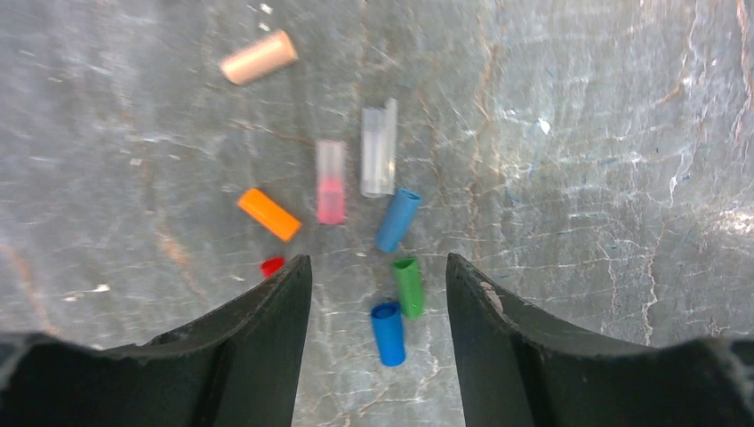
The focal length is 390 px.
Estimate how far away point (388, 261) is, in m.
0.200
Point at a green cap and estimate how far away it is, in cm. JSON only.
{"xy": [404, 266], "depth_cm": 19.4}
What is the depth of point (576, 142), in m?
0.171
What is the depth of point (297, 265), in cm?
13.0
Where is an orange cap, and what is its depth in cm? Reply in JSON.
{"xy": [255, 202], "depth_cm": 18.8}
